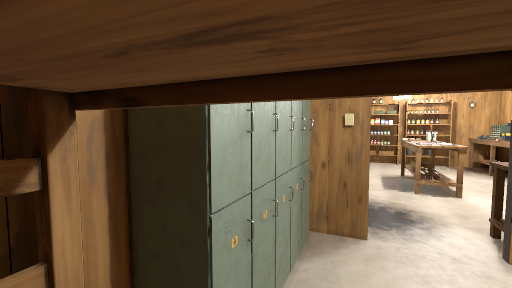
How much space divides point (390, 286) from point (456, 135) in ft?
24.416

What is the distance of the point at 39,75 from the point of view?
473 mm

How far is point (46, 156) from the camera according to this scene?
2.160 feet

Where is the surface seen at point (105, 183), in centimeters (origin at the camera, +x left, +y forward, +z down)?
(59.8, 97.5, 15.7)

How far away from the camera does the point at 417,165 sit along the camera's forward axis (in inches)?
167.17

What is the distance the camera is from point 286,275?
1.842 meters

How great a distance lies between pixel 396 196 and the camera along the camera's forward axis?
4157mm

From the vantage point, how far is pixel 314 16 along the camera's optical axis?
0.735 feet

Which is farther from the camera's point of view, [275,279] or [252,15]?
[275,279]

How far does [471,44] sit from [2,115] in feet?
3.466

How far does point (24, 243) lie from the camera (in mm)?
745

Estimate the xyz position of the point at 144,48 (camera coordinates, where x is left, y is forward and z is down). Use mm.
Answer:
(142, 313, -122)

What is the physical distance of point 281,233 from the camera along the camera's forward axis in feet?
5.581

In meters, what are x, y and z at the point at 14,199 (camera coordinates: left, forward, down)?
(0.710, 0.721, 0.163)

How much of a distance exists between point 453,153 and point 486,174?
51.64 inches

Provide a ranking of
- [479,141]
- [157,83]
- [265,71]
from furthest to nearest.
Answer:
[479,141], [157,83], [265,71]

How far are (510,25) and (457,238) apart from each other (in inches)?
125.73

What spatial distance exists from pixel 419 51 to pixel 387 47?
5.4cm

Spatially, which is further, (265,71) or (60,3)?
(265,71)

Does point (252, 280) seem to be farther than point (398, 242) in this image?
No

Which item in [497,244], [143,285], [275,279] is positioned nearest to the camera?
[143,285]

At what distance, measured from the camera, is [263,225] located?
4.550 ft

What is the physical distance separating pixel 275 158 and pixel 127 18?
1.369 meters
